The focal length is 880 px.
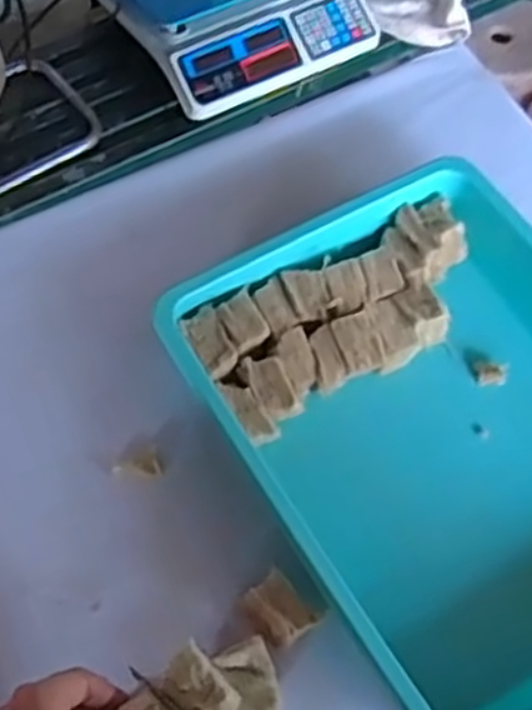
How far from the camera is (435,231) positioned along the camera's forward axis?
25.88 inches

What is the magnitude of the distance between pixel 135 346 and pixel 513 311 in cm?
27.0

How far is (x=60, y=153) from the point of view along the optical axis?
4.207ft

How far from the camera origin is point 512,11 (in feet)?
5.878

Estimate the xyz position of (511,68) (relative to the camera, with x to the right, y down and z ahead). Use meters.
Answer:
(0.438, -0.521, 1.768)

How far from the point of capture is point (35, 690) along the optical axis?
1.352 feet

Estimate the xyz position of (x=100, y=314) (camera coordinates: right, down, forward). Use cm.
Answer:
(-12.6, -3.0, 66.2)

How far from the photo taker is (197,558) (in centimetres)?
57.5

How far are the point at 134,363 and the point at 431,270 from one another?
222mm

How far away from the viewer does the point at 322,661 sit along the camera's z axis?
0.533 meters

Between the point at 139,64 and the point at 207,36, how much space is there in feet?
0.465

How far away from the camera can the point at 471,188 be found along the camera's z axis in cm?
67.0

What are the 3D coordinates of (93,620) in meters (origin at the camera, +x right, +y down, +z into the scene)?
(-0.109, 0.169, 0.540)

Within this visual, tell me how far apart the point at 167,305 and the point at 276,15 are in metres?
0.842

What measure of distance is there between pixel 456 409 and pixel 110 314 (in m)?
0.257

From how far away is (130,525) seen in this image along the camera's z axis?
1.909 feet

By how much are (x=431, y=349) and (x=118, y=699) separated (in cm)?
33.4

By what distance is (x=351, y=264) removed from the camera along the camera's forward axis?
64.6 centimetres
